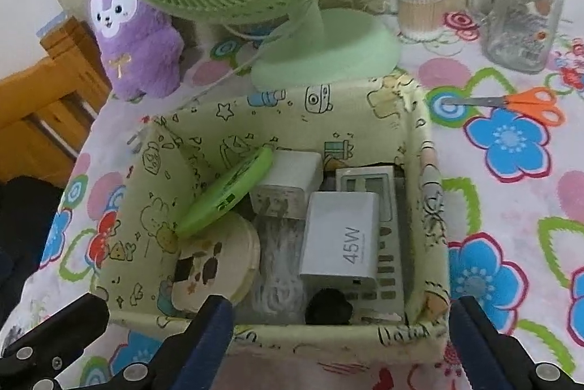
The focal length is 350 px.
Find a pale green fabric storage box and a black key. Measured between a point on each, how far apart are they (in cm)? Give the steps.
Pale green fabric storage box: pixel (280, 340), depth ≈ 14.0 cm
Black key: pixel (331, 306), depth ≈ 20.5 cm
Offset in the image plane ≈ 2.0 cm
Depth offset = 20.5 − 14.0 = 6.5 cm
Distance = √(offset in the image plane² + depth offset²) = √(2.0² + 6.5²) = 6.8 cm
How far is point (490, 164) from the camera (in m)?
0.275
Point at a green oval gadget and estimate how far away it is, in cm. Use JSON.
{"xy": [227, 190], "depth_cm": 20.5}
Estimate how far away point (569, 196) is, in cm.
24.8
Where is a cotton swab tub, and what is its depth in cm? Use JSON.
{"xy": [419, 3], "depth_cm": 32.5}
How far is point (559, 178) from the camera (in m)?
0.257
